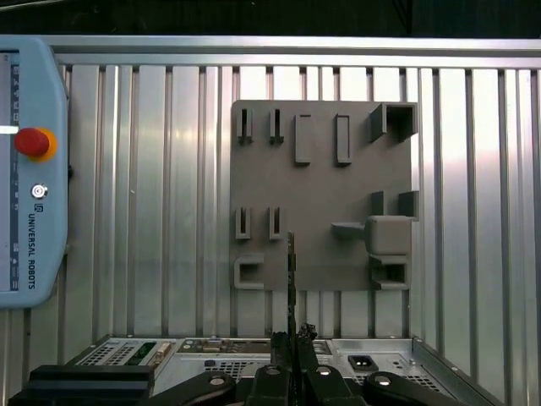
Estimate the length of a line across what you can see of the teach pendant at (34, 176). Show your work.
Physical span ≈ 28.7 cm
Edges: (34, 37), (34, 305)
Span in pixels = 305 - 37 = 268 px
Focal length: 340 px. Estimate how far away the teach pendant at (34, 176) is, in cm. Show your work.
Distance = focal length × physical span / span in pixels = 340 × 28.7 / 268 = 36.4 cm
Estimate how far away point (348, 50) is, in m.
0.394
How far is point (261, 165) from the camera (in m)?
0.380
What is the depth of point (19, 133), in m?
0.331
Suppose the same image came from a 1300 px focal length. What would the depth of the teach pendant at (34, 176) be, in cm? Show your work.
Distance = focal length × physical span / span in pixels = 1300 × 28.7 / 268 = 139.2 cm
